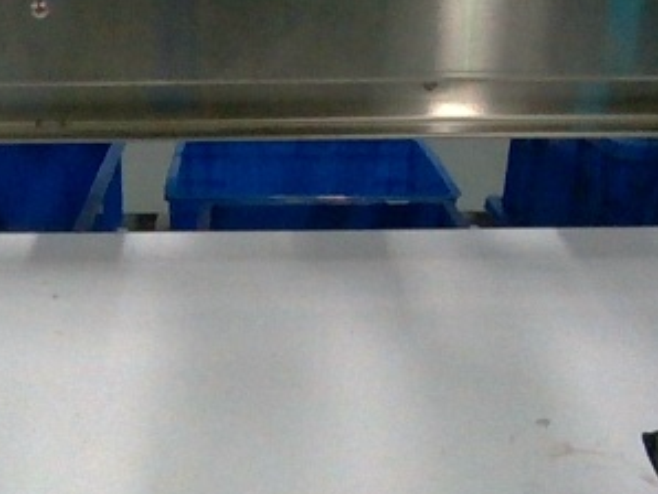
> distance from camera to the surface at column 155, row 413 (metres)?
Its depth is about 0.417 metres.
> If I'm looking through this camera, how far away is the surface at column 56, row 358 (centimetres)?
Roughly 44.8 centimetres.
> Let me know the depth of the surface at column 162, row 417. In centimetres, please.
41.4 centimetres or so.
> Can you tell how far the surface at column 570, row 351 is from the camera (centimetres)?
Roughly 47.8 centimetres.
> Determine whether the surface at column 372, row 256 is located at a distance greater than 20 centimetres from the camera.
yes
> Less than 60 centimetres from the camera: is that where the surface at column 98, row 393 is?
yes
